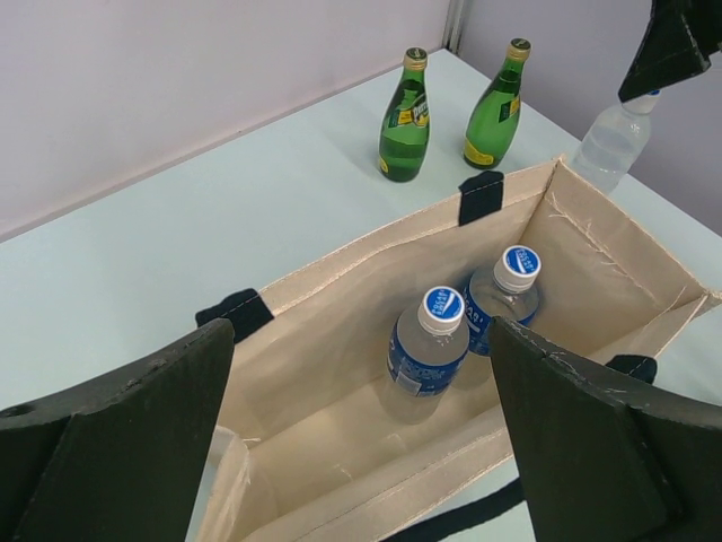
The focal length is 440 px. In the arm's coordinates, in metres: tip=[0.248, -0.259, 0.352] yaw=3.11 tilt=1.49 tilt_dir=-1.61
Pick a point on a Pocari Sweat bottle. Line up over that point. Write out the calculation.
Pocari Sweat bottle: at (430, 335)
Where the gripper would land: (349, 490)
Offset right in the picture ≈ 0.058 m
Offset up in the picture ≈ 0.080 m
Picture right, in the arm's axes = (cos(yaw), sin(yaw)) = (cos(3.11), sin(3.11)) = (-1.000, 0.032)
Picture up, in the arm's axes = (-sin(yaw), cos(yaw)) = (-0.032, -1.000)
Move = offset right * picture right + offset up * picture up = 0.058 * (-1.000, 0.032) + 0.080 * (-0.032, -1.000) = (-0.061, -0.078) m
Goal = tip + move = (0.248, -0.259) + (-0.061, -0.078) = (0.187, -0.337) m
Length of the move = sqrt((-0.061)^2 + (-0.078)^2) = 0.099 m
Lined up to begin with (within 0.02 m)? 0.099 >= 0.02, so no
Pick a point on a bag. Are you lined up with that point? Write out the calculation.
Bag: at (295, 364)
Where the gripper would land: (349, 490)
Offset right in the picture ≈ -0.046 m
Offset up in the picture ≈ 0.070 m
Picture right, in the arm's axes = (cos(yaw), sin(yaw)) = (cos(3.11), sin(3.11)) = (-1.000, 0.032)
Picture up, in the arm's axes = (-sin(yaw), cos(yaw)) = (-0.032, -1.000)
Move = offset right * picture right + offset up * picture up = -0.046 * (-1.000, 0.032) + 0.070 * (-0.032, -1.000) = (0.044, -0.071) m
Goal = tip + move = (0.248, -0.259) + (0.044, -0.071) = (0.292, -0.330) m
Length of the move = sqrt(0.044^2 + (-0.071)^2) = 0.084 m
Lined up (within 0.02 m)? 0.084 >= 0.02, so no
